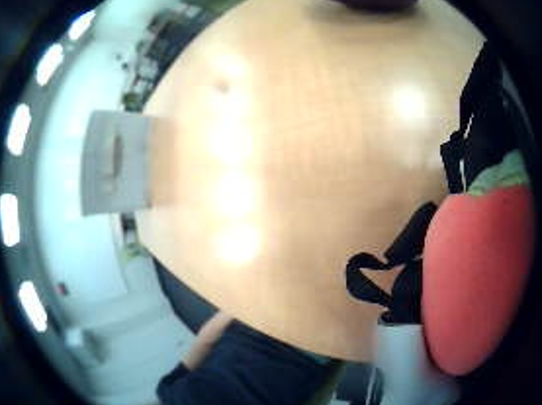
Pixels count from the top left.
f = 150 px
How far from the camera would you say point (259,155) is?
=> 12.3 cm
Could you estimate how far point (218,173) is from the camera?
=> 15.1 cm
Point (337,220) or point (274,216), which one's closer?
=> point (337,220)
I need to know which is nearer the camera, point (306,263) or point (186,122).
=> point (306,263)
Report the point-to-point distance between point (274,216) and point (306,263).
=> 4.5 cm
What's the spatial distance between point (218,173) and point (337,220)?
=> 12.0 cm
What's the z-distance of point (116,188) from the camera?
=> 20.1 cm
